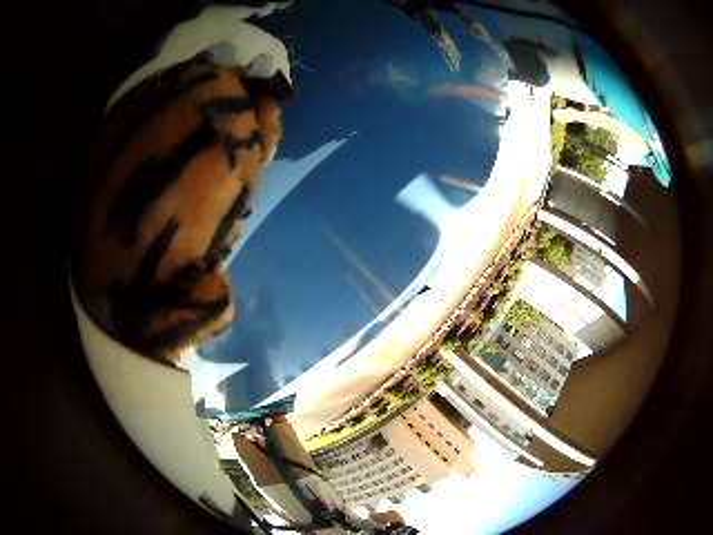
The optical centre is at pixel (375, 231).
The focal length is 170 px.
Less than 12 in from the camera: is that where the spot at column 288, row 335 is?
Yes.
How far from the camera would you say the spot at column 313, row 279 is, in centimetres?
Approximately 12.4 cm.
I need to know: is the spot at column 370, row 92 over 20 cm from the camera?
No.
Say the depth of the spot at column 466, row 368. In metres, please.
Approximately 3.489 m.
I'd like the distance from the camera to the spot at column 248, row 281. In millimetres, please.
Approximately 94 mm.
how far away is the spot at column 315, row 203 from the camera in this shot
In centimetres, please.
Approximately 9.9 cm.
